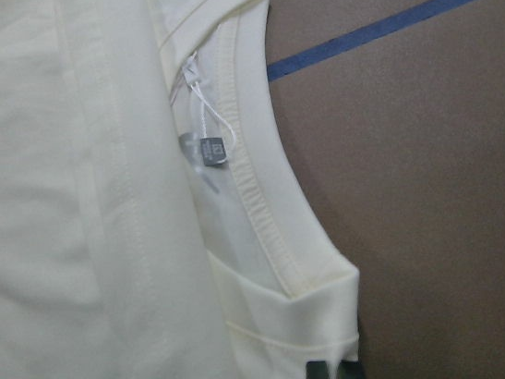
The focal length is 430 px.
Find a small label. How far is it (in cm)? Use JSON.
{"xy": [212, 145], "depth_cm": 21.2}
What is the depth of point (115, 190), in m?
0.202
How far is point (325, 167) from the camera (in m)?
0.202
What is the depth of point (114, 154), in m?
0.210
